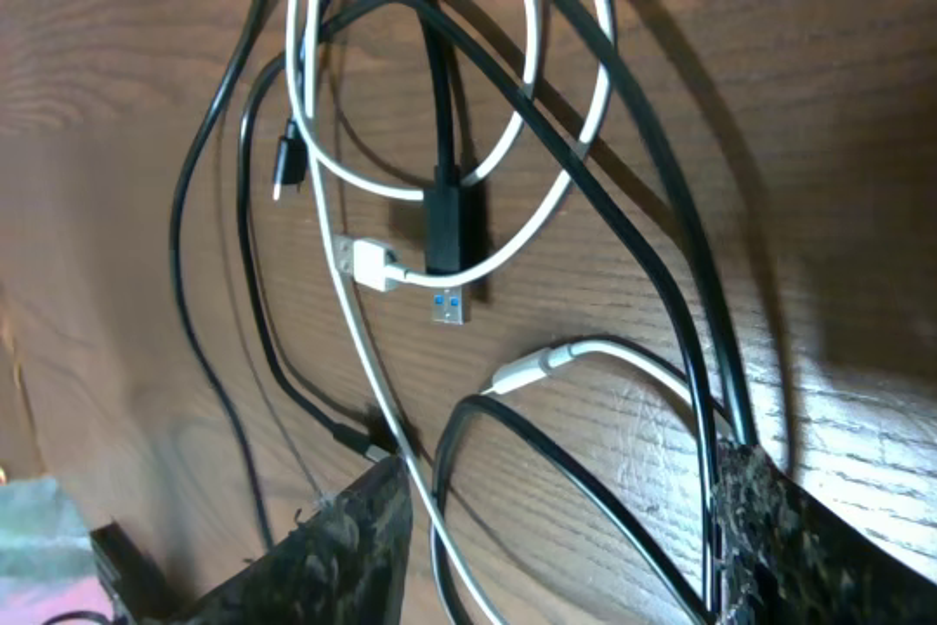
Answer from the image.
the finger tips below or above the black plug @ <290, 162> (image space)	below
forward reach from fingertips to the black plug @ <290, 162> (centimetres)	14
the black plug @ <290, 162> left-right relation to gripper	left
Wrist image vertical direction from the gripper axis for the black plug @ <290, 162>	up
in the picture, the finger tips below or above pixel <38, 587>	above
